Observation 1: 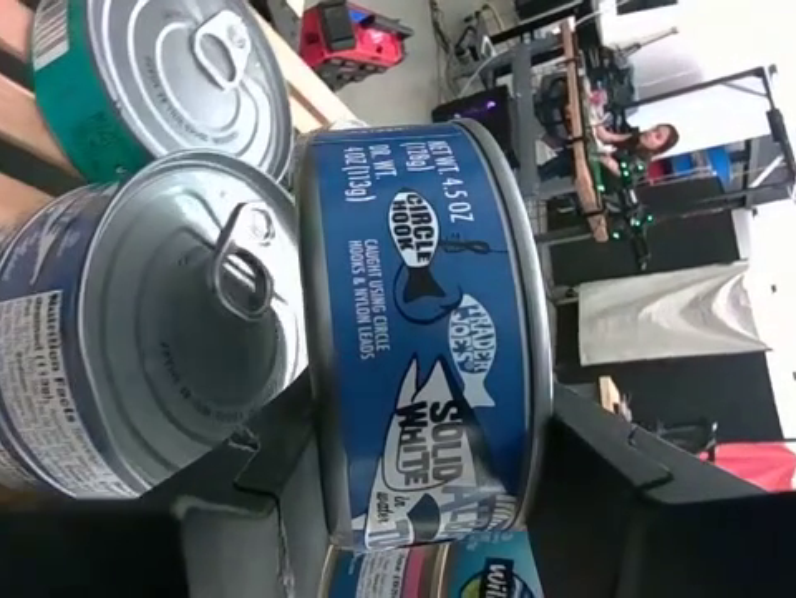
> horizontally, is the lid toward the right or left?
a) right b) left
b)
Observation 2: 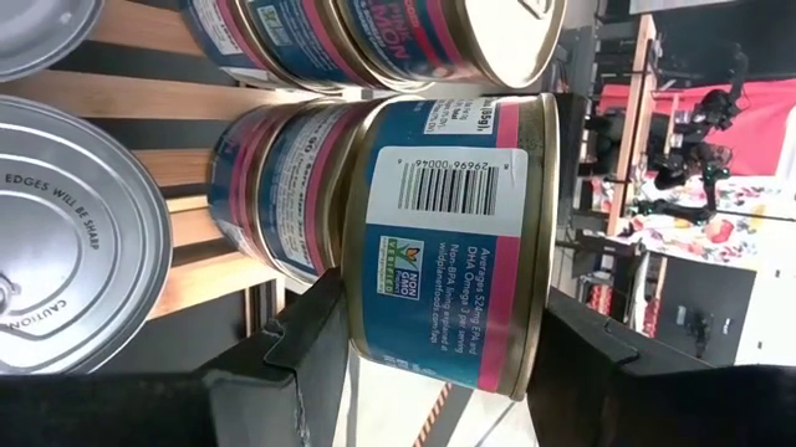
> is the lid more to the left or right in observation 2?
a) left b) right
a)
